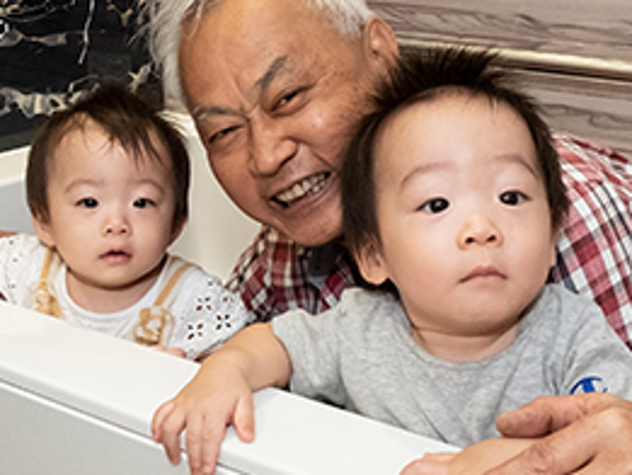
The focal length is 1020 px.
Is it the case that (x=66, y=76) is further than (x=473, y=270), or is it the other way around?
(x=66, y=76)

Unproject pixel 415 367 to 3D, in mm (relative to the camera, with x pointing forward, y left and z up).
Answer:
(970, -92, -122)

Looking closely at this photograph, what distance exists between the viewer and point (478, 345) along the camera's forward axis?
0.96 m

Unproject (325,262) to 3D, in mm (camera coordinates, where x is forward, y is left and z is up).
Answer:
(1349, -11, -34)

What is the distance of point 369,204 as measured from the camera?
96cm

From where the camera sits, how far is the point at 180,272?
130 centimetres

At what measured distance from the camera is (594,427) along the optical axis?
69cm

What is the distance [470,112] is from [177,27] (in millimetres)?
502

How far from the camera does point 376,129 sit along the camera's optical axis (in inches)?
37.7

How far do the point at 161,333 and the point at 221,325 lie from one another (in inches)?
3.0

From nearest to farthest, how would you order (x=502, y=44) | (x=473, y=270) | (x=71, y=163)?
(x=473, y=270) < (x=71, y=163) < (x=502, y=44)

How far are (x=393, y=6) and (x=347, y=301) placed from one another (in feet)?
2.77

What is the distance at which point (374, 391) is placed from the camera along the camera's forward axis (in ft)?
3.23

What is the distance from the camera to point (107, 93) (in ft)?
4.19

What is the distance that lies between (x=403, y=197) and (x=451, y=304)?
102 mm

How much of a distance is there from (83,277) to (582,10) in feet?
2.78

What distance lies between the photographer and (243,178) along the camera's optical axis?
4.00 feet

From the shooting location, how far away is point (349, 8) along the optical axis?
123 cm

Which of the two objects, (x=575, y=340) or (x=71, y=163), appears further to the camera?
(x=71, y=163)

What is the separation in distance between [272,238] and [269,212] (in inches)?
6.6

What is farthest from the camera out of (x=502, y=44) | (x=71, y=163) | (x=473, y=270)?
(x=502, y=44)

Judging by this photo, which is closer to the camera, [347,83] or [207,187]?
[347,83]

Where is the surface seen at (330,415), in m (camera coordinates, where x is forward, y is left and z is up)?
(0.84, -0.01, -0.15)
